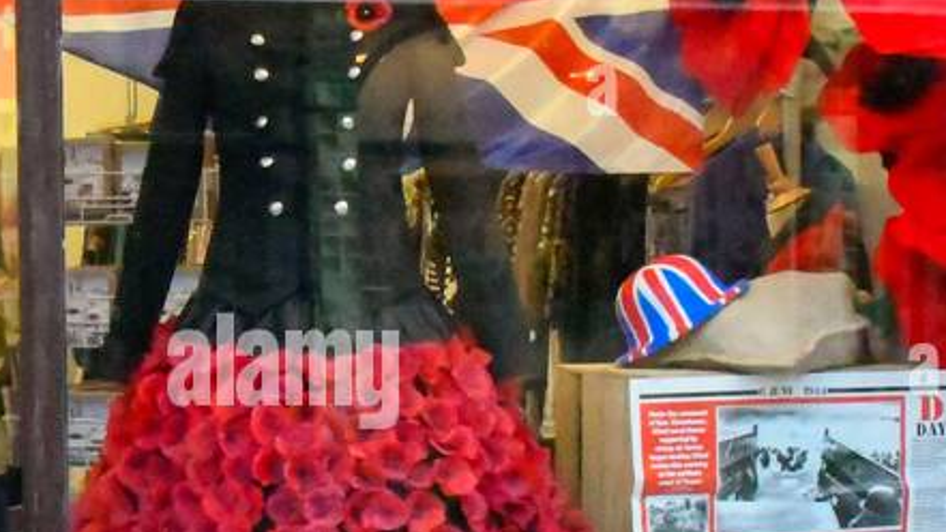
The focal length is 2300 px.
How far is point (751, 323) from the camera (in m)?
3.494
